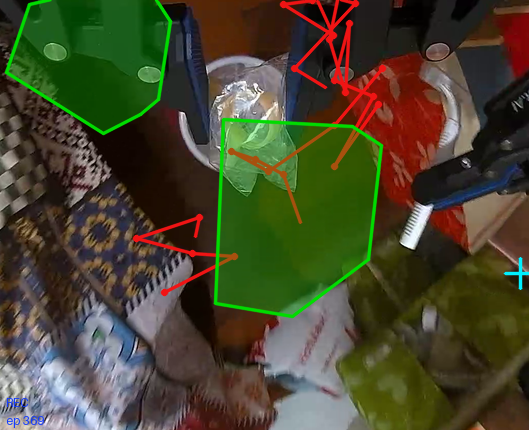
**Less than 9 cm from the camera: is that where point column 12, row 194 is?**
Nope

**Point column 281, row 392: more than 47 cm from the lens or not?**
Yep

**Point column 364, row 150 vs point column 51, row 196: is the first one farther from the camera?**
Yep

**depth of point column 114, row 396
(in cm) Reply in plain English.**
The camera is separated from point column 114, row 396 by 24.8 cm.

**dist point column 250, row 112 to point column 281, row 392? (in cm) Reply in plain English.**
Between point column 250, row 112 and point column 281, row 392, the distance is 113.7 cm.

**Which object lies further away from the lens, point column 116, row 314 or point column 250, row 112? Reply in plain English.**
Between point column 116, row 314 and point column 250, row 112, the more distant from the lens is point column 116, row 314.

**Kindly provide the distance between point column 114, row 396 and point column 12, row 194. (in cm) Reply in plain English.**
Measured point to point, point column 114, row 396 and point column 12, row 194 are 21.8 cm apart.

